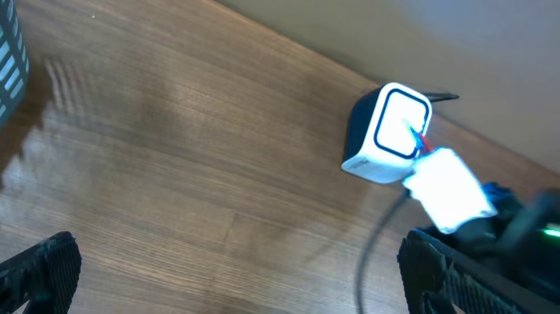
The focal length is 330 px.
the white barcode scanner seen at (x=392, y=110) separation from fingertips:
16 inches
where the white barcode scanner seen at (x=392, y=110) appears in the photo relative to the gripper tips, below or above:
above
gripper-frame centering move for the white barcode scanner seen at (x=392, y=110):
right by 8 inches / down by 3 inches
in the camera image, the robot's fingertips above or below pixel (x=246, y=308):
above
